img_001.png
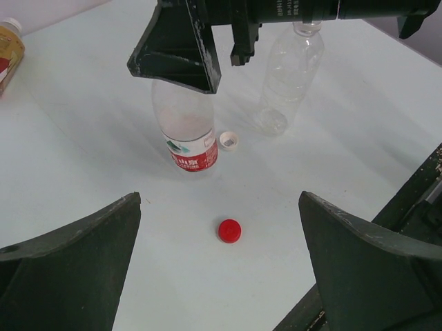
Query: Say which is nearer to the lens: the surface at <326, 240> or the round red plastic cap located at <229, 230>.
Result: The surface at <326, 240>
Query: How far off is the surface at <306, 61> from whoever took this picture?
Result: Approximately 0.328m
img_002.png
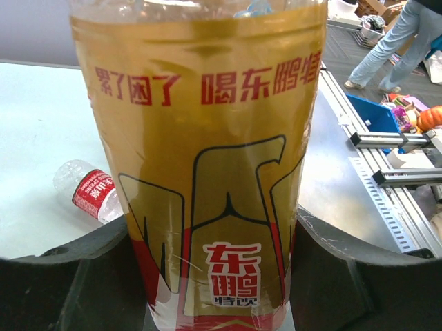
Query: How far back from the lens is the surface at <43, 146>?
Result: Approximately 0.472m
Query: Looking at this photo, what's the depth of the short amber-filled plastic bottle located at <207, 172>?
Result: Approximately 0.069m
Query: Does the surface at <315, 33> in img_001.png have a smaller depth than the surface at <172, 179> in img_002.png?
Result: No
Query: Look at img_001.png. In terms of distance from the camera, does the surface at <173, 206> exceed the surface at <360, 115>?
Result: No
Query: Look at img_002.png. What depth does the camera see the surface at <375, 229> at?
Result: Approximately 0.554m
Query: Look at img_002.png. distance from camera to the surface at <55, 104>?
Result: Approximately 0.534m
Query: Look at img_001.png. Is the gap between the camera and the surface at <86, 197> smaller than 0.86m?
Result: Yes
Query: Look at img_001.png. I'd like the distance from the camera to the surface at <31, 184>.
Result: Approximately 0.400m
